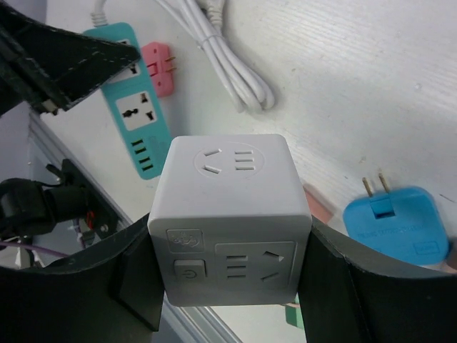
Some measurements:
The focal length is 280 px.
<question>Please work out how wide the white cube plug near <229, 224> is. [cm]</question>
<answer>5.7 cm</answer>
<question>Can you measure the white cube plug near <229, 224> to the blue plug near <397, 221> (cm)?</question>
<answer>16.6 cm</answer>
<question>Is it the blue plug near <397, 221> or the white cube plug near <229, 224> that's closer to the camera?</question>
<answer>the white cube plug</answer>
